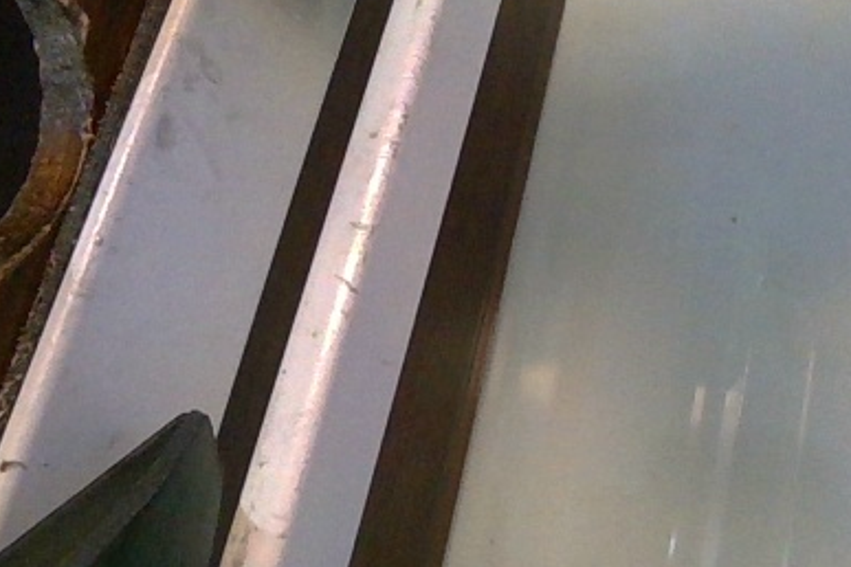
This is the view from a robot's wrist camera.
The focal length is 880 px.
To center the gripper on the handle at (374, 212), go left or right?
Answer:
Left
For pointing straight at the handle at (374, 212), is the needed shift up or down in the camera frame?
Answer:
Up
How far must you still advance to be level with the handle at (374, 212) (cm)?
Answer:
1.4 centimeters
